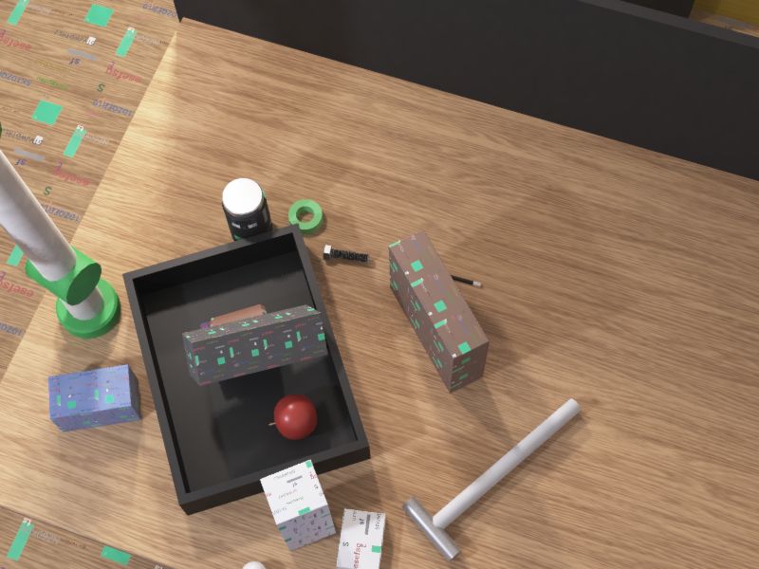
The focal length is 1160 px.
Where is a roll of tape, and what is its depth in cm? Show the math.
Position in the image: (305, 207)
Endpoints: (288, 216), (322, 216)
Size in the image = 322 - 288 = 34 px
True size ≈ 5.7 cm
Distance from the camera = focal length × true size / size in the image = 1160 × 5.7 / 34 = 194.5 cm
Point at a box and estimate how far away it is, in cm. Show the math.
Position in the image: (437, 311)
Endpoints: (398, 241), (476, 379)
Size in the image = √((476 - 398)² + (379 - 241)²) = 159 px
True size ≈ 25.9 cm
Distance from the camera = focal length × true size / size in the image = 1160 × 25.9 / 159 = 189.0 cm
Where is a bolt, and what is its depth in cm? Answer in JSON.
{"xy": [343, 254], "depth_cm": 197.2}
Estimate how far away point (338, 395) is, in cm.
188.8
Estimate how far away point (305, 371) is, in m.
1.91
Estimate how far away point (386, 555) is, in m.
1.79
